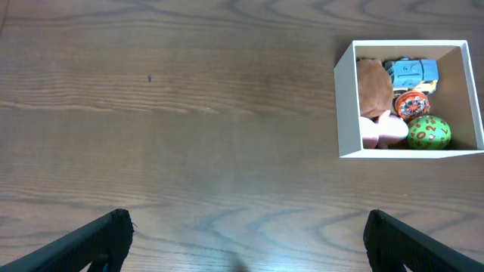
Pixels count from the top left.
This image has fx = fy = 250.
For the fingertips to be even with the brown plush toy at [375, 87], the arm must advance 336 millimetres.
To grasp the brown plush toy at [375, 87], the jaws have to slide right.
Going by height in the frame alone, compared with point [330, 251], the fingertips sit higher.
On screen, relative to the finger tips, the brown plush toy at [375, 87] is higher.
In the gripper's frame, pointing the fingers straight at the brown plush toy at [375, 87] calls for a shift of 222 millimetres to the right and 35 millimetres down.
